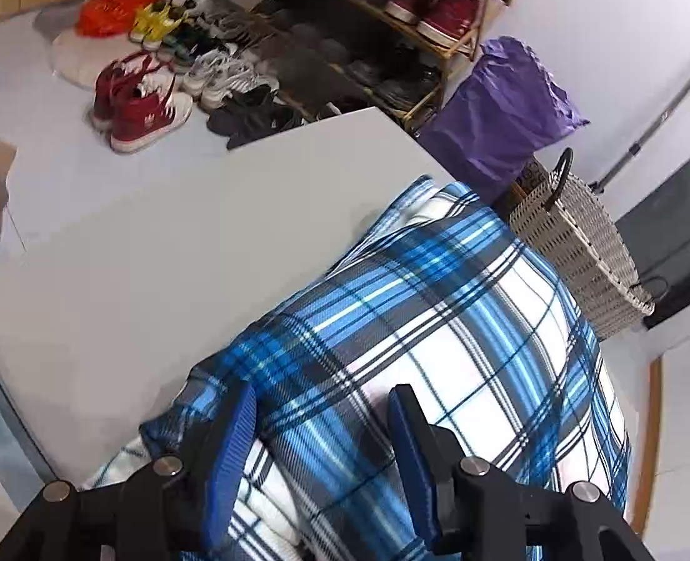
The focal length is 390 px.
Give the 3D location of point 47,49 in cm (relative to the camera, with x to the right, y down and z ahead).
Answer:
(-91.6, -75.7, 78.1)

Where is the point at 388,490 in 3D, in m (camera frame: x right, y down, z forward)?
(0.016, 0.071, 0.117)

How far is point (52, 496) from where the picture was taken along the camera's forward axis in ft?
0.196

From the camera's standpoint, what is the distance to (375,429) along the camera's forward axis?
0.407 feet

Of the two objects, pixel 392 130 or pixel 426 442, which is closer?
pixel 426 442

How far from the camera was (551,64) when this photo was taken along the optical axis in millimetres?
853

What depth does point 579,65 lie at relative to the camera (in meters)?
0.801

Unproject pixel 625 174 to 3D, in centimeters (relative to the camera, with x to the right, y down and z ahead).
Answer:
(78.7, -30.6, 84.1)

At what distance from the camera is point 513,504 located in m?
0.066

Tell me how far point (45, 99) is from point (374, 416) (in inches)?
43.42

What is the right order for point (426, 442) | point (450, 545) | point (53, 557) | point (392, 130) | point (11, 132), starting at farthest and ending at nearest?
point (11, 132), point (392, 130), point (426, 442), point (450, 545), point (53, 557)

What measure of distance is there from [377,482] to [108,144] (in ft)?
2.955

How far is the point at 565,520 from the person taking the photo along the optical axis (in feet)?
0.208

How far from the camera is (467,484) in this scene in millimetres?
76

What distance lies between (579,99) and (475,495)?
1.145 m

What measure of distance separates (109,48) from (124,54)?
0.070 meters

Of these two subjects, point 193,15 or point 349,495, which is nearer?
point 349,495

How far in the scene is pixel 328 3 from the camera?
0.982 metres

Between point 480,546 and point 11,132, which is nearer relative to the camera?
point 480,546

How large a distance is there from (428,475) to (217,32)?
4.320ft

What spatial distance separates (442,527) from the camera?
0.067 m

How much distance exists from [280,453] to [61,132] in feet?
3.096

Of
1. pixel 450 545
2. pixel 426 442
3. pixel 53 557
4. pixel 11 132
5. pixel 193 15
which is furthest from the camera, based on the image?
pixel 193 15
